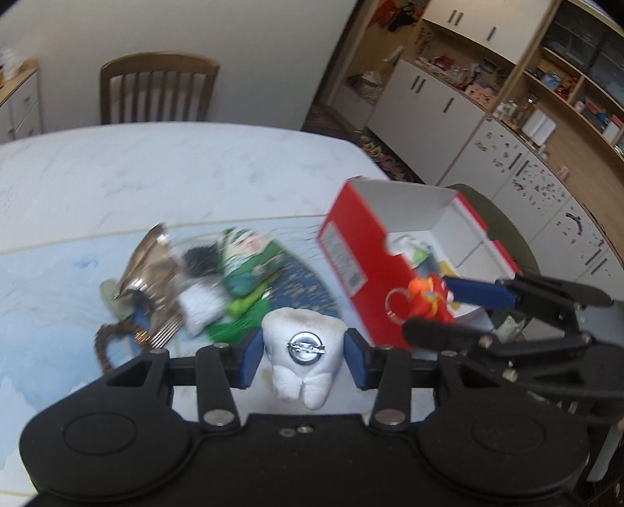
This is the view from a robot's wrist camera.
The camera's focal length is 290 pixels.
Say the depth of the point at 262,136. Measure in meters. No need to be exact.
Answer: 0.56 meters, roughly.
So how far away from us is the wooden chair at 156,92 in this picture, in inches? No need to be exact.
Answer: Close to 33 inches.
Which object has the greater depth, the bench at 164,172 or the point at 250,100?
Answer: It's the point at 250,100.
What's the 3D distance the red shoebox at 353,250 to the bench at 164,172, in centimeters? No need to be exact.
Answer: ~31 centimeters
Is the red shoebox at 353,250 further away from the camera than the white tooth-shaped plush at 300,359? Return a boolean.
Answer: true
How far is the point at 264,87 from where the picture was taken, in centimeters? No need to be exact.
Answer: Depth: 113 centimeters.
